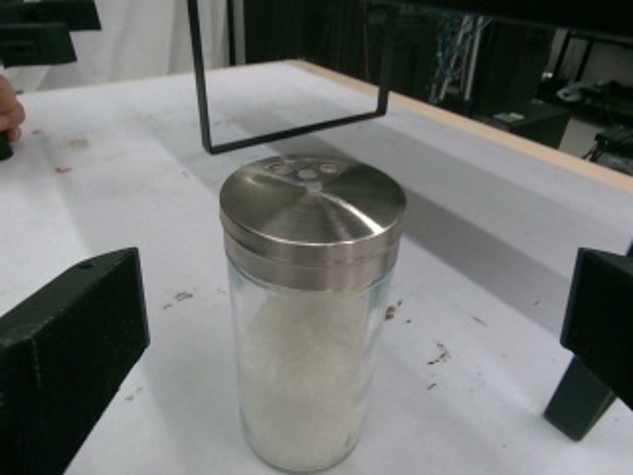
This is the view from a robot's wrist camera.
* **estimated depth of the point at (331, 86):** 0.56 m
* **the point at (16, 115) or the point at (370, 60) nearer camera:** The point at (16, 115)
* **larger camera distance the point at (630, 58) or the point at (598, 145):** The point at (630, 58)
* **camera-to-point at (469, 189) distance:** 0.34 m
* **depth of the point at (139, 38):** 1.60 m
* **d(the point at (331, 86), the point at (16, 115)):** 0.36 m
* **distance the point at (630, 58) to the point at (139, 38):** 2.87 m
